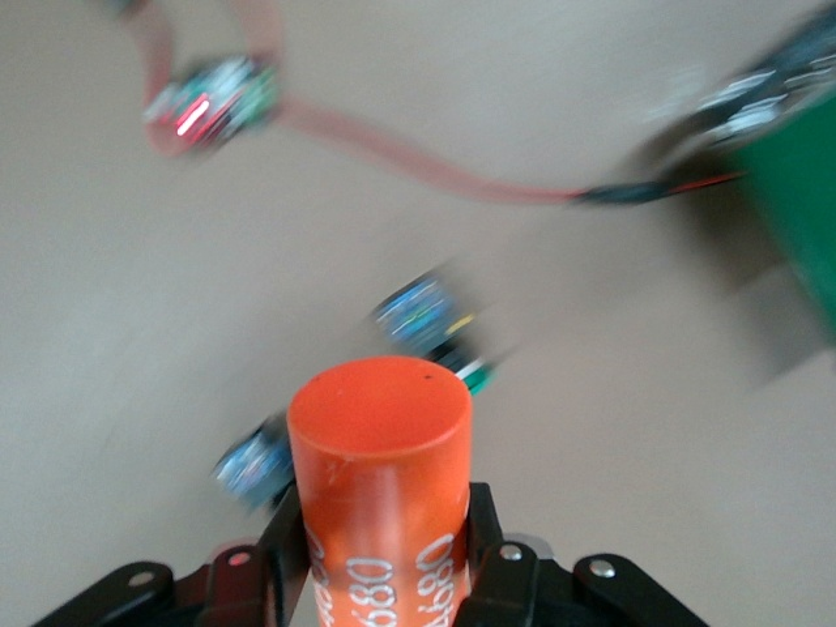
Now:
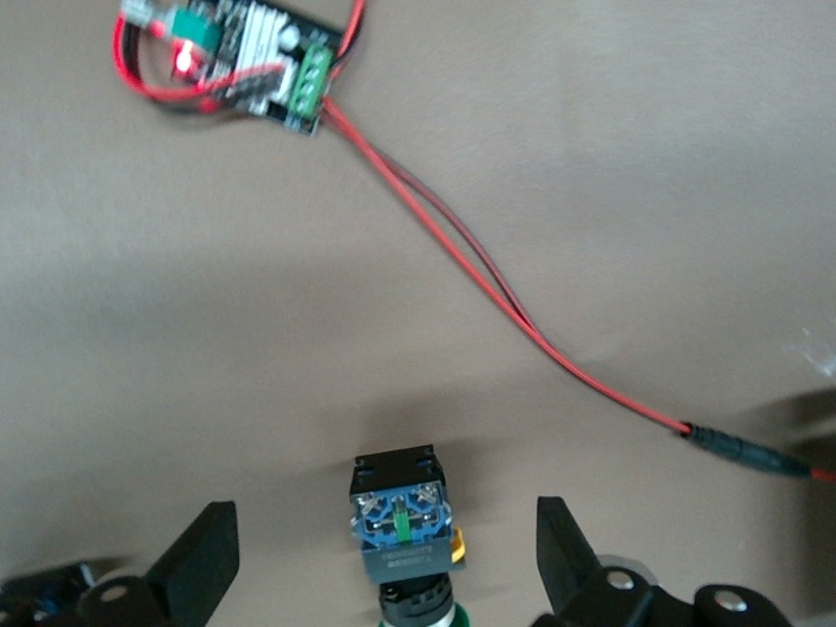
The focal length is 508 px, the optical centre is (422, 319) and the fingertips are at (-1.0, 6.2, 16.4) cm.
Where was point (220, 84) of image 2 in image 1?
[205, 129]
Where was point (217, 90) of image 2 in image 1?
[206, 133]
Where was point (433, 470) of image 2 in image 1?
[430, 278]
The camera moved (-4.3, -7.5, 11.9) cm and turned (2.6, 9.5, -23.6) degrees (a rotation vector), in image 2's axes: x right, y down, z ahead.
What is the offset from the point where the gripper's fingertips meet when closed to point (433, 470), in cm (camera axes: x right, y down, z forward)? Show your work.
Same point in image 1: (430, 278)
Lens distortion: small
Corrected for the turn = (430, 278) rotated by (-2.6, -9.5, 23.6) degrees = (359, 290)
Shift in y = 290 - 470 = -180 px
Pixels from centre = 290 - 319 = -29 px
Depth = (focal length * move down - pixels from centre * move ahead) / shift = (508 * (-7.5) - (-29) * 11.9) / (-180) = (-3810 - (-345.1)) / (-180) = -3464.9 / (-180) = 19.2 cm
Right of the camera = (x - centre x) * depth / focal length = (433 - 422) * 19.2 / 508 = 0.4 cm
Down from the camera = (y - centre y) * depth / focal length = (470 - 319) * 19.2 / 508 = 5.7 cm
From the fingertips = (right, down, depth) - fingertips = (0.4, 5.7, 19.2) - (-1.0, 6.2, 16.4) = (1.4, -0.5, 2.8) cm
Between the fingers? no
